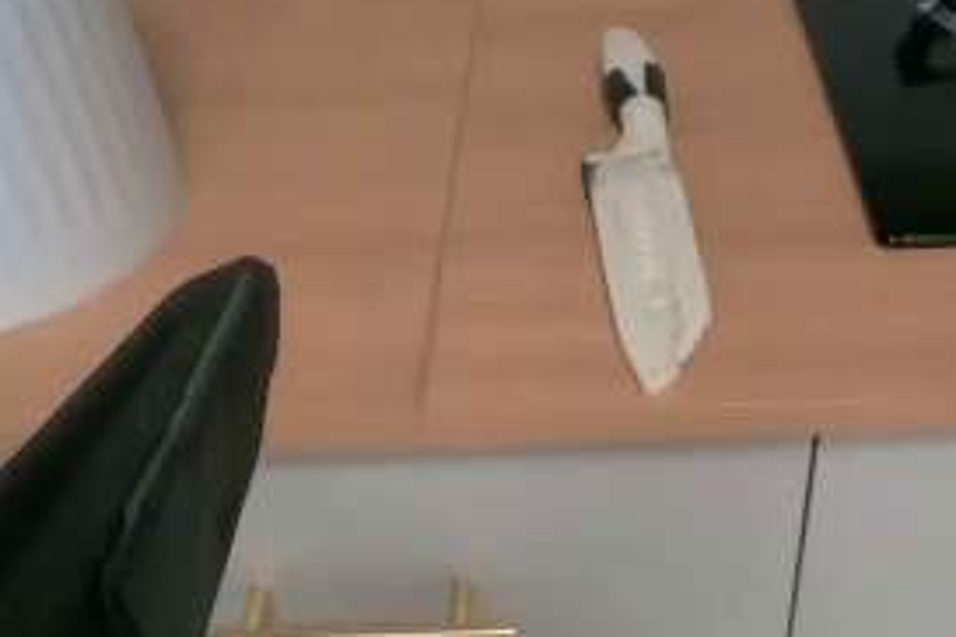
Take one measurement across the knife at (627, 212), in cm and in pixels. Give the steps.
Real size ≈ 4.0 cm
Edges: (594, 219), (686, 200)
Size in the image = √((686 − 594)² + (219 − 200)²) = 94 px
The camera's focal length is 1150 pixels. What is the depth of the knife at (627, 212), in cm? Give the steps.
Depth = focal length × real size / size in the image = 1150 × 4.0 / 94 = 48.9 cm
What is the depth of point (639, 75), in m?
0.563
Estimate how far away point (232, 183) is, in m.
0.528
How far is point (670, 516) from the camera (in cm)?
48.9
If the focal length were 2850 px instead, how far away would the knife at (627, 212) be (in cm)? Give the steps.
Depth = focal length × real size / size in the image = 2850 × 4.0 / 94 = 121.3 cm
